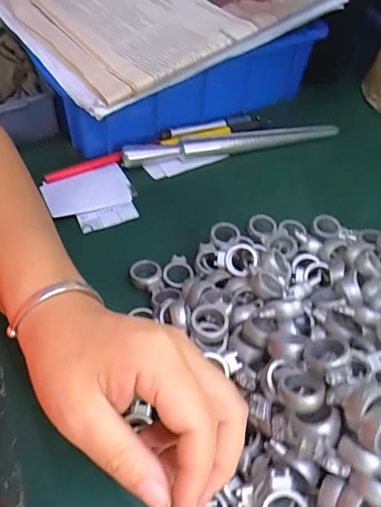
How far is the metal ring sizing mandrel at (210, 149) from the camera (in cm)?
46.9
